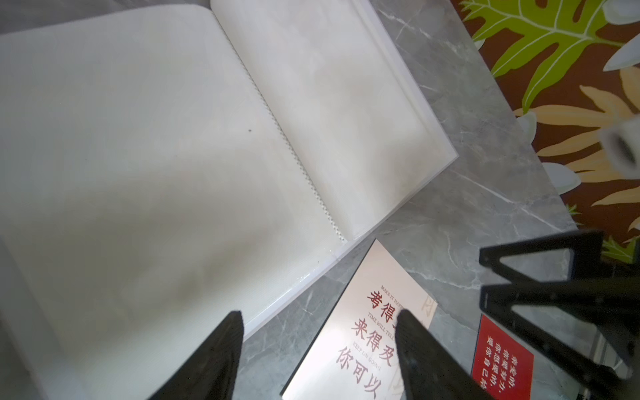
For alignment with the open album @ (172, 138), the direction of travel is left.
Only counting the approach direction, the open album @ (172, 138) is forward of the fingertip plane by 10.3 centimetres.
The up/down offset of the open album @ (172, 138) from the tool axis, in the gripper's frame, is 5.0 centimetres up.
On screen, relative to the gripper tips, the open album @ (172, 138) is higher.
